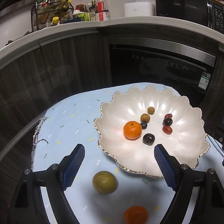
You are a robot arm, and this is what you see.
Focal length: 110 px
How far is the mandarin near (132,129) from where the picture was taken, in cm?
The depth is 24.5 centimetres.
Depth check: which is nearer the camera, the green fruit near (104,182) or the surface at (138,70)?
The green fruit near (104,182) is in front.
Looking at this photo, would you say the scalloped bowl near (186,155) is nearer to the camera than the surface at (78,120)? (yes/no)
yes
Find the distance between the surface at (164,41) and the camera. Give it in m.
I'd say 0.365 metres.
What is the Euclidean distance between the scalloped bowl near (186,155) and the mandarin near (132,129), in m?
It's about 0.148 metres.
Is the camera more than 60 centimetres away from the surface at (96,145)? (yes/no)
no
